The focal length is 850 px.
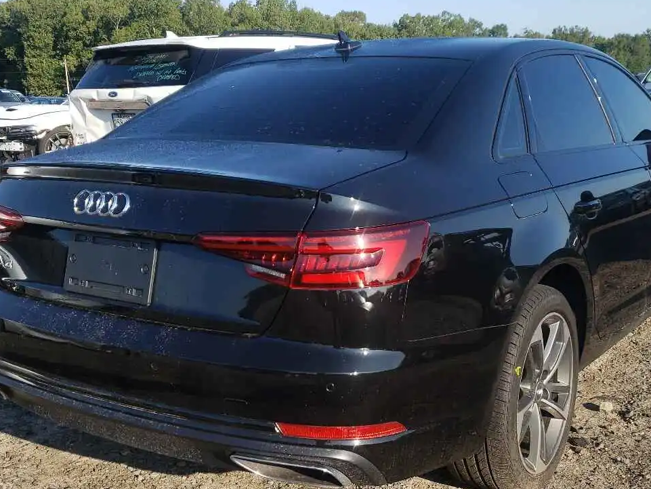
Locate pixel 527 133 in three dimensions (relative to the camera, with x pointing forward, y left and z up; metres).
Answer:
(3.35, -0.80, 0.44)

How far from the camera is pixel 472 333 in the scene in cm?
269

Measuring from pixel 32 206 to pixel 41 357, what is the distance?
518mm

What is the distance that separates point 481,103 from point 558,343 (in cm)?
98

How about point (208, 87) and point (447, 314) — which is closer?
point (447, 314)

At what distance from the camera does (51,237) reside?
291 cm

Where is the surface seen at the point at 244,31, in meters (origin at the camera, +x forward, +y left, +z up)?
(10.31, 0.98, 2.57)

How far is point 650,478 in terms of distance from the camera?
10.9 ft

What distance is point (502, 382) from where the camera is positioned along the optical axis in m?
2.84

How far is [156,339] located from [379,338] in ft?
2.26

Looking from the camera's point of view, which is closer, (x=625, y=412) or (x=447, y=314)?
(x=447, y=314)

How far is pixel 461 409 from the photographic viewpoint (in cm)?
269

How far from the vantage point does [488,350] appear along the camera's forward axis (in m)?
2.76

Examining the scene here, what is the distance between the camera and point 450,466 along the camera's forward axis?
3088mm

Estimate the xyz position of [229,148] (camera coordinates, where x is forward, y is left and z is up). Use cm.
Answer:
(297, 33, 33)

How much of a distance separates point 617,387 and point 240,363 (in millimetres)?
2585

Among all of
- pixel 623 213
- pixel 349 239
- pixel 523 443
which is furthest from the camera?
pixel 623 213

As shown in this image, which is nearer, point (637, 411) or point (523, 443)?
point (523, 443)

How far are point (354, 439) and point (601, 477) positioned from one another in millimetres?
1397

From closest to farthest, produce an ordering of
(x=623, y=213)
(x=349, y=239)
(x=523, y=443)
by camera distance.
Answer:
1. (x=349, y=239)
2. (x=523, y=443)
3. (x=623, y=213)

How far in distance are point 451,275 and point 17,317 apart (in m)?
1.49

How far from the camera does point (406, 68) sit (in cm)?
345

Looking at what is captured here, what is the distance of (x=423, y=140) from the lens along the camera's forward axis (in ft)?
9.41
